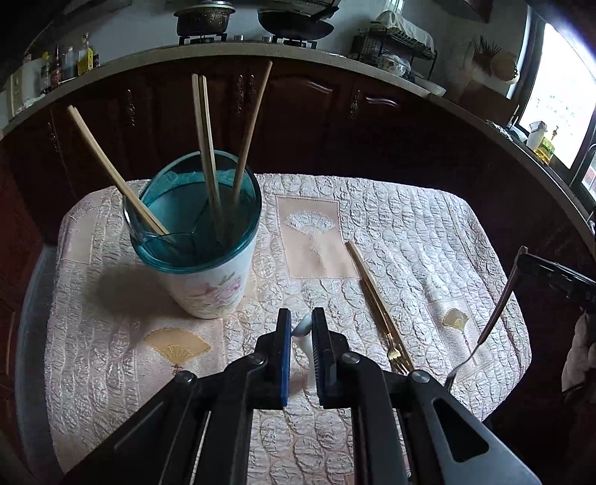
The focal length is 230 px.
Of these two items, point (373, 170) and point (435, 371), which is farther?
point (373, 170)

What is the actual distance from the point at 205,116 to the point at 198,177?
0.210ft

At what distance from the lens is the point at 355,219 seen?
365 mm

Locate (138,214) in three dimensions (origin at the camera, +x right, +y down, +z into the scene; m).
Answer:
(-0.137, -0.036, 0.159)

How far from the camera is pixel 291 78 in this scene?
621mm

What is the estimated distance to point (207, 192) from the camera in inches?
8.32

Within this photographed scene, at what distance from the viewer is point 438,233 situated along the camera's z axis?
0.403 meters

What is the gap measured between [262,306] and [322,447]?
0.568 ft

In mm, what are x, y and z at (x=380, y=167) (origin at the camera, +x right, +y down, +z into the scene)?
(415, -443, 1027)

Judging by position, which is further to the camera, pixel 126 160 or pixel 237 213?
pixel 126 160

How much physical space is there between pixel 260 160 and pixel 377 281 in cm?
74.3

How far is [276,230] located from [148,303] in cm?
20.4

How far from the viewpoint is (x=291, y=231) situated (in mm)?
337

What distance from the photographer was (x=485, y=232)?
64.3 cm

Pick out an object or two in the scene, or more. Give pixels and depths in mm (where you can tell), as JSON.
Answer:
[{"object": "pot", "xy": [203, 18]}, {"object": "window", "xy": [562, 93]}, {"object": "dish rack", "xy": [394, 44]}, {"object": "gas stove", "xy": [247, 38]}, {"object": "quilted bench", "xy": [409, 231], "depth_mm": 388}, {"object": "cup", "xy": [209, 276], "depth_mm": 162}]

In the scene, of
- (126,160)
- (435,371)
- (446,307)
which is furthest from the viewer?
(126,160)

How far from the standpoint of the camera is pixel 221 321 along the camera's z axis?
0.243m

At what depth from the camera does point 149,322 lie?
0.213 m
